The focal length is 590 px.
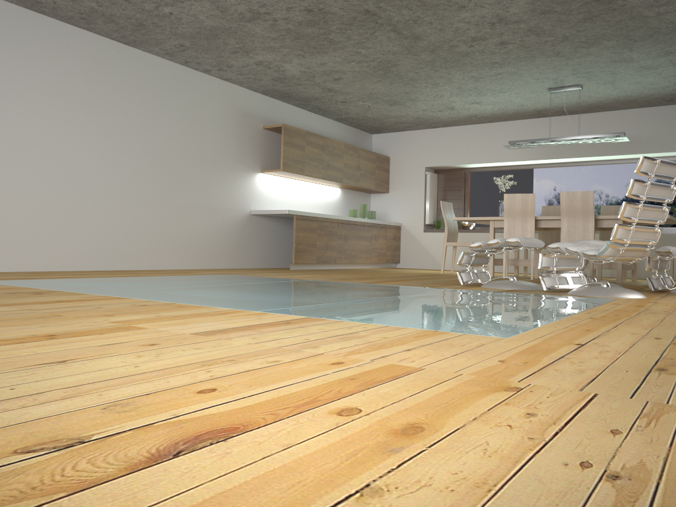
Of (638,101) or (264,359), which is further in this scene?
(638,101)

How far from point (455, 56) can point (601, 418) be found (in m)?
5.94

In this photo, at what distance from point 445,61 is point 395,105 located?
2.05m

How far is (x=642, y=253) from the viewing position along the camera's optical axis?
4312mm

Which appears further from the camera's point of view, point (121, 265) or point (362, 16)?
point (121, 265)

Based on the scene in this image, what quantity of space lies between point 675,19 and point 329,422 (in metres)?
5.77

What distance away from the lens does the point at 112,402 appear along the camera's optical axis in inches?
40.5

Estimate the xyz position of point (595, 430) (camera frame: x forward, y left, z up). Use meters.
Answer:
(0.94, -0.41, -0.31)

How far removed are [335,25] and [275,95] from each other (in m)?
2.77

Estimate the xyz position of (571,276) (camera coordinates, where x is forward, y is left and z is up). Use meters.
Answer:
(4.70, -1.87, -0.32)

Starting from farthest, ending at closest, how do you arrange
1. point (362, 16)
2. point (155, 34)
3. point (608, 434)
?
1. point (155, 34)
2. point (362, 16)
3. point (608, 434)

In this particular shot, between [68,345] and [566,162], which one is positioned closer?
[68,345]

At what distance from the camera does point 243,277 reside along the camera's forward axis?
5494 millimetres

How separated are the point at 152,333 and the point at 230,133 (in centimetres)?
615

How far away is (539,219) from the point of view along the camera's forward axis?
277 inches

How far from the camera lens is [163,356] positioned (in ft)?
4.80

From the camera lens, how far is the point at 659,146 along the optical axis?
27.1ft

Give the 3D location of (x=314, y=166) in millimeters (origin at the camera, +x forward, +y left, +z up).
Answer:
(8665, 347, 1035)

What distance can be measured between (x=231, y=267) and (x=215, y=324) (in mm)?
5736

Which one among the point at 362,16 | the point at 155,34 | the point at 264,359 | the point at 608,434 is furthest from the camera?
the point at 155,34

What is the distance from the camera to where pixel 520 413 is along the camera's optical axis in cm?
103

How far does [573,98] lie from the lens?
8018 millimetres

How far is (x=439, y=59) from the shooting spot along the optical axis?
21.5 ft
